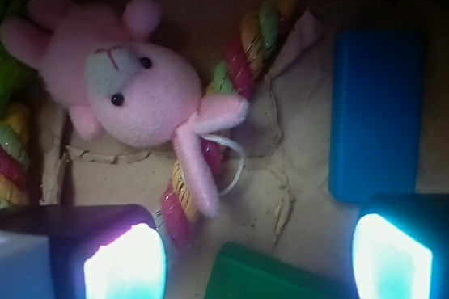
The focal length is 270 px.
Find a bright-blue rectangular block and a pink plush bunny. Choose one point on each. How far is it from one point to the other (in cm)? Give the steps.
Bright-blue rectangular block: pixel (378, 65), depth ≈ 10.2 cm
Pink plush bunny: pixel (123, 85), depth ≈ 9.1 cm
Difference across the image ≈ 9.4 cm
Depth difference = 10.2 − 9.1 = 1.1 cm
Straight-line distance = √(difference across the image² + depth difference²) = √(9.4² + 1.1²) = 9.5 cm
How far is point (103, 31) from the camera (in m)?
0.10
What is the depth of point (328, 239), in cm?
12.1
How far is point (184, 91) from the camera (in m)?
0.10
